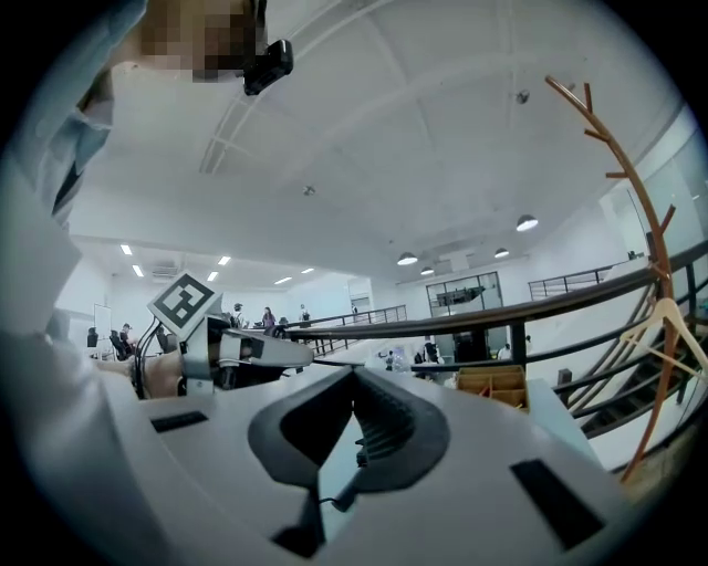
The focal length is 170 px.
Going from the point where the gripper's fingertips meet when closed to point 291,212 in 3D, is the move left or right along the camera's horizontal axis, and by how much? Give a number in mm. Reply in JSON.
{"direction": "left", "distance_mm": 1293}

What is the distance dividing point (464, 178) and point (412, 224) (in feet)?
6.85

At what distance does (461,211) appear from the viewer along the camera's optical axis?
4237 mm

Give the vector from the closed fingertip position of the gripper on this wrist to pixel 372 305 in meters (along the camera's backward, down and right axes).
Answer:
(-5.577, 0.667, 0.579)

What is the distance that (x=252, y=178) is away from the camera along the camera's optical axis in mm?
2414

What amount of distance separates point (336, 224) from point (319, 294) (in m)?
2.98

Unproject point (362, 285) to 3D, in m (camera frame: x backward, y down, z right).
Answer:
(-5.867, 0.034, 0.235)

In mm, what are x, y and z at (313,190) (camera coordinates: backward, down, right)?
(-2233, -1394, -621)

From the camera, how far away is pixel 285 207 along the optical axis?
3.00m

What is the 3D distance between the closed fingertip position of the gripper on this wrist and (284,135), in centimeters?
295.0

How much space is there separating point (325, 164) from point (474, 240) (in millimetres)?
6046

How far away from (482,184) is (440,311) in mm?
5078

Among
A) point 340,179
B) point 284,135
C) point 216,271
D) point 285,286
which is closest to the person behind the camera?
point 284,135

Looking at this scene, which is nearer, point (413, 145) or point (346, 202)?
point (413, 145)

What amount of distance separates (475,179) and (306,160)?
12.063 feet

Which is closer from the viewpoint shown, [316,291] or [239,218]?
[239,218]

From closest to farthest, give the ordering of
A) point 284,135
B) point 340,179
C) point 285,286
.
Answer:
point 284,135 → point 340,179 → point 285,286

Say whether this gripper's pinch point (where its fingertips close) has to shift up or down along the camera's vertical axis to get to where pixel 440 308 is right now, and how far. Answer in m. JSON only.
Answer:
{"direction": "down", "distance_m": 0.986}

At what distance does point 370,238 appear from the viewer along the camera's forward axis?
5291 mm

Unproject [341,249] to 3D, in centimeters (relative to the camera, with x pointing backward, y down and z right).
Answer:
(-428.7, -93.2, -37.6)

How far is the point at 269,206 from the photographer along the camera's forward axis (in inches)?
107.49

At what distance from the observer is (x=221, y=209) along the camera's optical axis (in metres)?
2.08

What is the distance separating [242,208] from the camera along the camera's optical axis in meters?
2.35

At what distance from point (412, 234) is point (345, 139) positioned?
13.188 feet

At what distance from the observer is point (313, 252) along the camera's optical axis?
3.62 metres

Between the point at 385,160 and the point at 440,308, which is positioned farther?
the point at 440,308

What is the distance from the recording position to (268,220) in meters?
2.74
